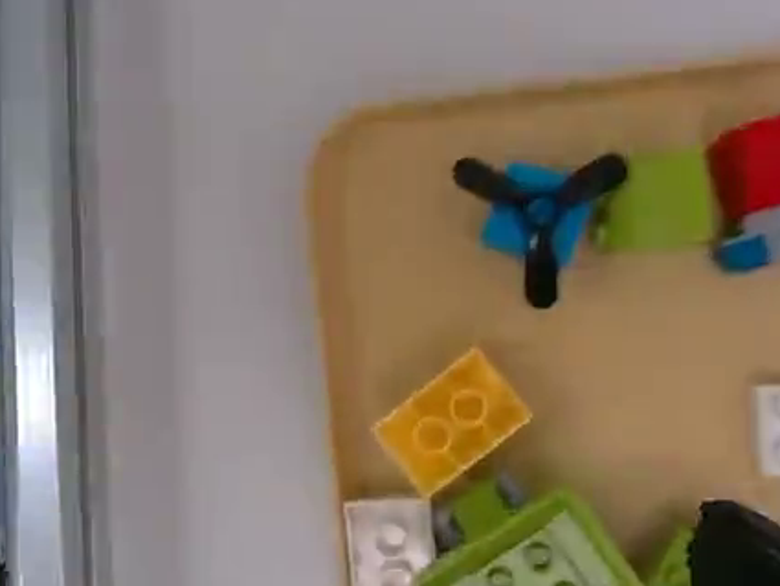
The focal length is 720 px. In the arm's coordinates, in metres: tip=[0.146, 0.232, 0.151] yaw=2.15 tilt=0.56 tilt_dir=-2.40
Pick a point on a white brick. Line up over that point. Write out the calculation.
White brick: pixel (393, 581)
Going straight down, the gripper lands at: (396, 419)
Offset right in the image ≈ -0.002 m
Offset up in the image ≈ -0.061 m
Image right, in the arm's axes = (cos(yaw), sin(yaw)) = (cos(2.15), sin(2.15)) = (-0.547, 0.837)
Image up, in the arm's axes = (-sin(yaw), cos(yaw)) = (-0.837, -0.547)
Move = offset right · image right + offset up · image up = -0.002 · (-0.547, 0.837) + (-0.061) · (-0.837, -0.547) = (0.052, 0.032) m
Goal = tip + move = (0.146, 0.232) + (0.052, 0.032) = (0.198, 0.264) m
Distance to move = √(0.052² + 0.032²) = 0.061 m
Already lined up (within 0.02 m)? 0.061 ≥ 0.02, so no
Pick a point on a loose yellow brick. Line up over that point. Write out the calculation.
Loose yellow brick: pixel (456, 421)
Going straight down, the gripper lands at: (396, 419)
Offset right in the image ≈ 0.022 m
Offset up in the image ≈ 0.000 m
Image right, in the arm's axes = (cos(yaw), sin(yaw)) = (cos(2.15), sin(2.15)) = (-0.547, 0.837)
Image up, in the arm's axes = (-sin(yaw), cos(yaw)) = (-0.837, -0.547)
Move = offset right · image right + offset up · image up = 0.022 · (-0.547, 0.837) + 0.000 · (-0.837, -0.547) = (-0.012, 0.018) m
Goal = tip + move = (0.146, 0.232) + (-0.012, 0.018) = (0.134, 0.250) m
Distance to move = √((-0.012)² + 0.018²) = 0.022 m
Already lined up (within 0.02 m)? 0.022 ≥ 0.02, so no
